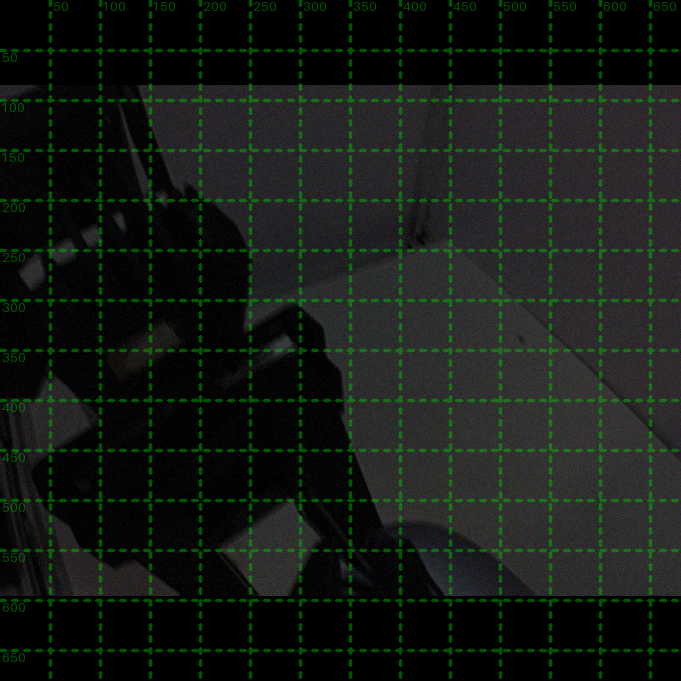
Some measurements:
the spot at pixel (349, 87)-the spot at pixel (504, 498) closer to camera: The spot at pixel (504, 498).
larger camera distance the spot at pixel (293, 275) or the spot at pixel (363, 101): The spot at pixel (293, 275).
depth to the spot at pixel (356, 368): 61.8 centimetres.
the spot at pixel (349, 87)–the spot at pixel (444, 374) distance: 40.1 centimetres.
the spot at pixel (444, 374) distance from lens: 61.9 centimetres.
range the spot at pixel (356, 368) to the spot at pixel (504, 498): 24.4 centimetres.
